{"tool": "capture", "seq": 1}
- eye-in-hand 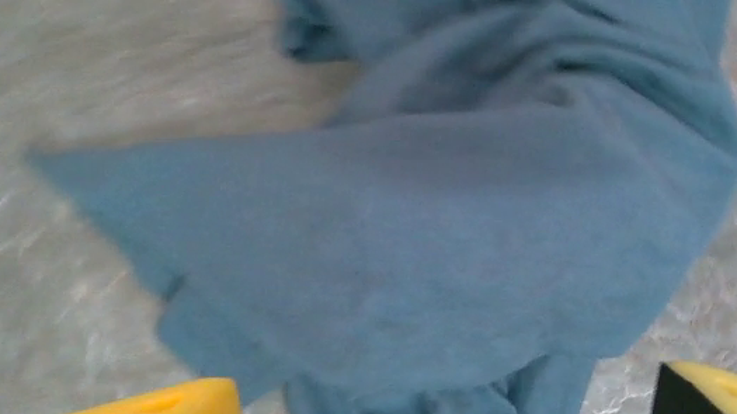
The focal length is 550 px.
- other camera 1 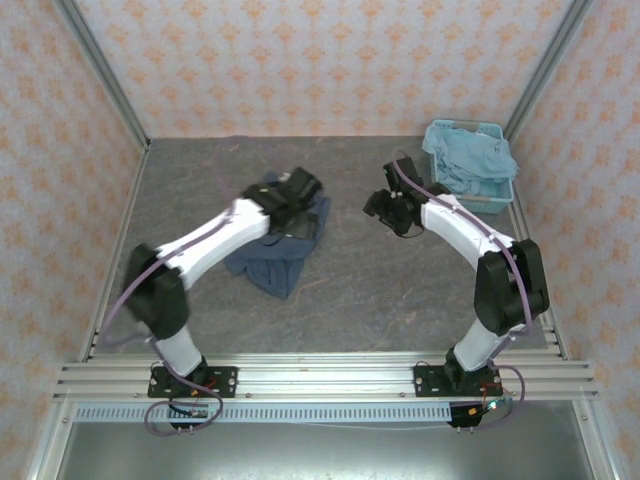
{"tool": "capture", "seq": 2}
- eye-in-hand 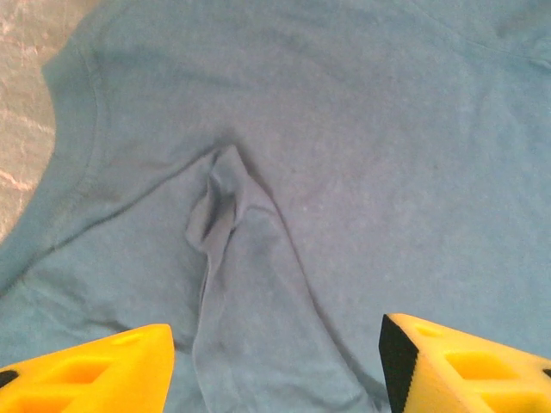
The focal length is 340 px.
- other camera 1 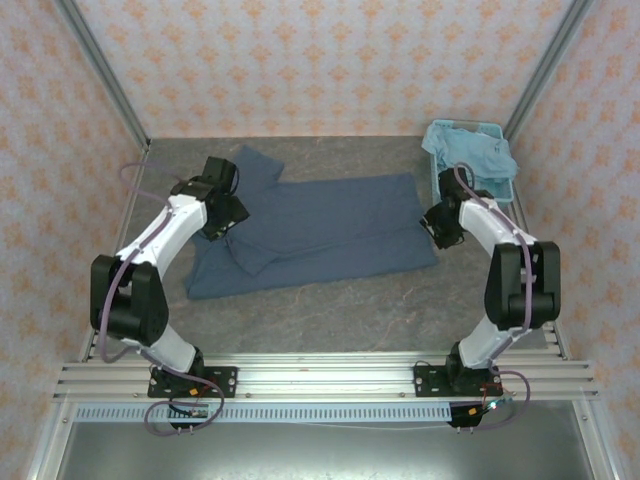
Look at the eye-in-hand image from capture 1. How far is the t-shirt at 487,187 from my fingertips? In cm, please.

12.1

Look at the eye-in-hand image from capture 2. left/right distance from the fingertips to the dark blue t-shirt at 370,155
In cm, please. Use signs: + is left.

-5.7

